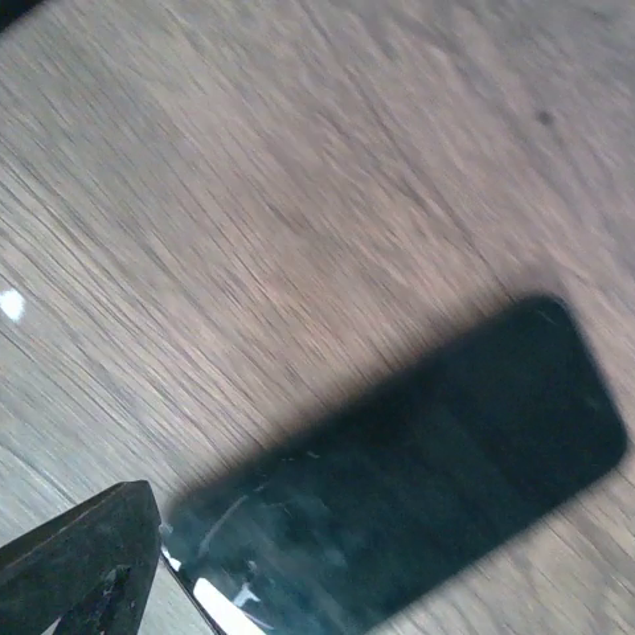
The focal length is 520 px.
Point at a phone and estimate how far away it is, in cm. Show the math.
Location: (341, 525)
Endpoints: (202, 608), (598, 373)
Apparent span = sqrt((598 - 202)^2 + (608 - 373)^2) = 460 px
Actual span ≈ 14.9 cm
Depth = focal length * actual span / apparent span = 520 * 14.9 / 460 = 16.8 cm
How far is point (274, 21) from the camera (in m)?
0.15
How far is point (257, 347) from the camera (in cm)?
15.9
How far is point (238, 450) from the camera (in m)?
0.16
